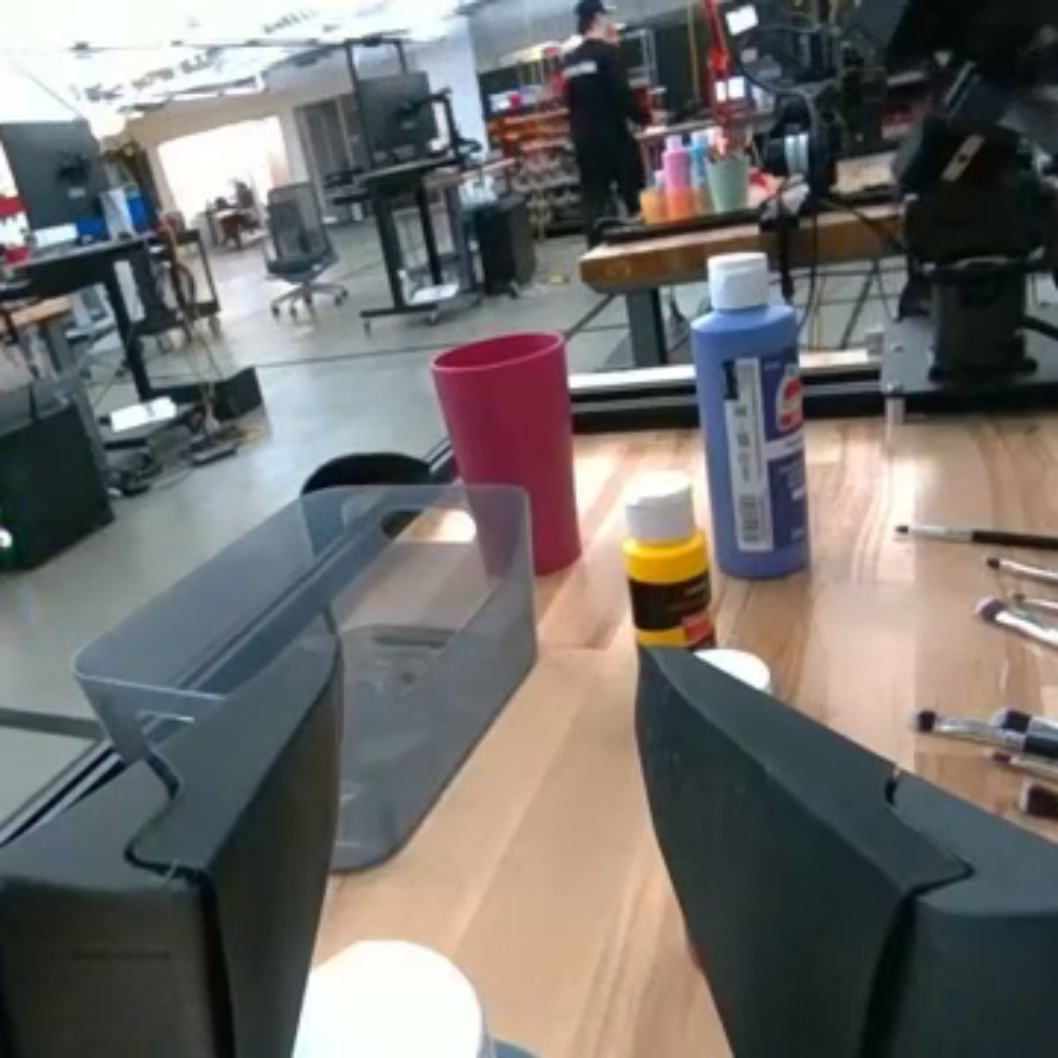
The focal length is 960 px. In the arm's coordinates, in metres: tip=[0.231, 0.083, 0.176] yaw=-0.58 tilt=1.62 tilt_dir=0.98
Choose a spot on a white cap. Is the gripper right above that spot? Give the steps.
White cap: pixel (392, 1009)
Where the gripper would land: below the picture
Offset right in the picture ≈ -0.025 m
Offset up in the picture ≈ 0.017 m
Picture right, in the arm's axes = (cos(yaw), sin(yaw)) = (cos(-0.58), sin(-0.58)) = (0.836, -0.548)
Picture up, in the arm's axes = (-sin(yaw), cos(yaw)) = (0.548, 0.836)
Move = offset right × picture right + offset up × picture up = -0.025 × (0.836, -0.548) + 0.017 × (0.548, 0.836) = (-0.012, 0.028) m
New position = tip + move = (0.231, 0.083) + (-0.012, 0.028) = (0.219, 0.111) m
Length of the move = √((-0.012)² + 0.028²) = 0.030 m
Lined up (within 0.02 m)? 0.030 ≥ 0.02, so no
